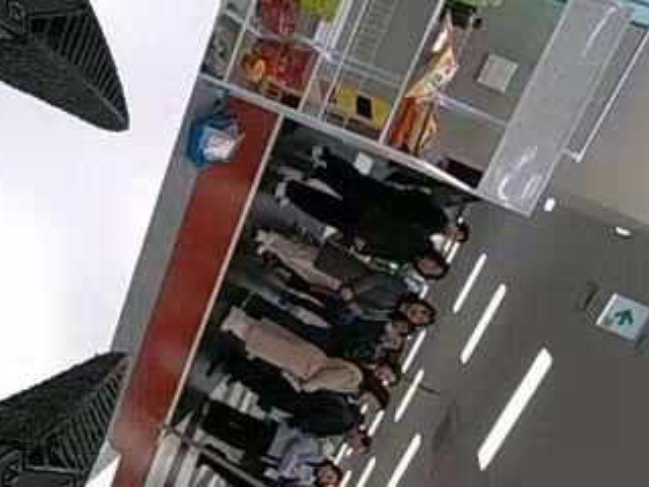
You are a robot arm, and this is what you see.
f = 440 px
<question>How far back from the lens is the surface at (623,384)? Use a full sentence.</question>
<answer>In this image, the depth of the surface at (623,384) is roughly 2.83m.</answer>
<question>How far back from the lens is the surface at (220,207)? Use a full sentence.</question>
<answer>In this image, the depth of the surface at (220,207) is roughly 2.87m.</answer>
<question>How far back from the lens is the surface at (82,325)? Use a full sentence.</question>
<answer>In this image, the depth of the surface at (82,325) is roughly 0.51m.</answer>
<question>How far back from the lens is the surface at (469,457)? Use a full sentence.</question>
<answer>In this image, the depth of the surface at (469,457) is roughly 4.61m.</answer>
